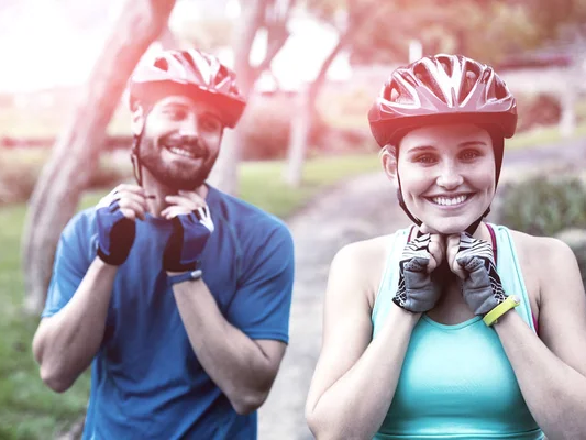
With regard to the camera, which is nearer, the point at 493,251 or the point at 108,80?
the point at 493,251

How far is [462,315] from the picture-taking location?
225 centimetres

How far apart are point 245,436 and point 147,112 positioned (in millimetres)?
1330

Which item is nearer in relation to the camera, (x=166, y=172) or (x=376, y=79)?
(x=166, y=172)

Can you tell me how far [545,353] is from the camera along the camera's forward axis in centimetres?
209

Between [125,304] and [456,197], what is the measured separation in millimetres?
1318

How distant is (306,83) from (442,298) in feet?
55.8

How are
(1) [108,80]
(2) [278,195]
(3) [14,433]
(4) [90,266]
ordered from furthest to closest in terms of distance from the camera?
(2) [278,195] → (1) [108,80] → (3) [14,433] → (4) [90,266]

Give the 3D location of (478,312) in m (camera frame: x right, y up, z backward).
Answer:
(0.54, -0.27, -2.14)

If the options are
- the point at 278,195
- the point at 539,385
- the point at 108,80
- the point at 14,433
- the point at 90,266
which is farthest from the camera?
the point at 278,195

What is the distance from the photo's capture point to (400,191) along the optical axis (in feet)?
7.89

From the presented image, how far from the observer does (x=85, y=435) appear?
2938 mm

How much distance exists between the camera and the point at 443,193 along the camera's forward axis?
2.24m

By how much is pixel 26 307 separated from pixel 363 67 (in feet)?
88.3

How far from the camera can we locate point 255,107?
25829 mm

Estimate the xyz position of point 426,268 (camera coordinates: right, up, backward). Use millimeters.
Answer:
(387, -142, -2150)

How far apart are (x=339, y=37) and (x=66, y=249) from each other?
48.3 ft

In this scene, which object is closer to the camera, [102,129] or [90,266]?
[90,266]

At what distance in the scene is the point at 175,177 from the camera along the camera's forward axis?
276 centimetres

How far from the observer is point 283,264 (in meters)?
2.94

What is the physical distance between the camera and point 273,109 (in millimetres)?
25610

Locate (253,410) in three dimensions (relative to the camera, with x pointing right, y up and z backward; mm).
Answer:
(-154, -743, -2879)

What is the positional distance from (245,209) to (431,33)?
52.2ft
